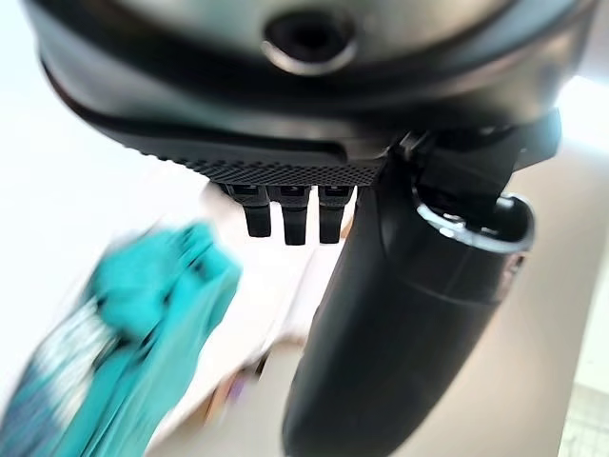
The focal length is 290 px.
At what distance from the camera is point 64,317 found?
0.781ft

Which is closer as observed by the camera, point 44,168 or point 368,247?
point 368,247

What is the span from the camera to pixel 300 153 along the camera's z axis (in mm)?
61

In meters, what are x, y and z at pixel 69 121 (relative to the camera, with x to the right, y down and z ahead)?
(-0.173, -0.082, 0.199)

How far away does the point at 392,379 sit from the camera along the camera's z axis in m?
0.068

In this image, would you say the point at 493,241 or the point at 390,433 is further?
the point at 390,433

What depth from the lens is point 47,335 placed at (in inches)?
8.97

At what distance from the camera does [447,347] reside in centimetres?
6.3

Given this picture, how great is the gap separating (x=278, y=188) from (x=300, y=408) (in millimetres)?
93

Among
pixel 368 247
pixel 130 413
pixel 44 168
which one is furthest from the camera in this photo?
pixel 130 413

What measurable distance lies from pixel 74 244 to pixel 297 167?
244 mm

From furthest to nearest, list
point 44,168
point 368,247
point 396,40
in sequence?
1. point 44,168
2. point 368,247
3. point 396,40

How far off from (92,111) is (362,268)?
61 millimetres

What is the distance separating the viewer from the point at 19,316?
0.668 ft

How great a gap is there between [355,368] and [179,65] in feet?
0.234

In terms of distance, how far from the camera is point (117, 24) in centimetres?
4.0

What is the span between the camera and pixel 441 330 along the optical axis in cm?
6.1

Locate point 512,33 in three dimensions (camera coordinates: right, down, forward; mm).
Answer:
(26, -27, 38)

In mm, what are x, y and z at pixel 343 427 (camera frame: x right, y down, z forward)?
(7, 51, 79)

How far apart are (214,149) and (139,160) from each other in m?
0.250

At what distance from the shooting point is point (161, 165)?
28.9 centimetres

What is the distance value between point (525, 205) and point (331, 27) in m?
0.053

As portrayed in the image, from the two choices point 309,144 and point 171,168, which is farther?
point 171,168
